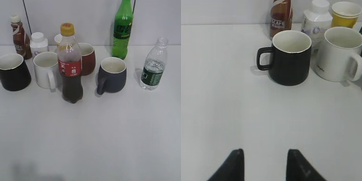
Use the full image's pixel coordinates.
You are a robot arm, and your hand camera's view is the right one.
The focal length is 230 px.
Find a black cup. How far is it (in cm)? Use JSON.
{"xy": [290, 58], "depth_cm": 43.7}
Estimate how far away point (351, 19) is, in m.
0.542
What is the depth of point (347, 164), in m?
0.366
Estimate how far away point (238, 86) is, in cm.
49.1
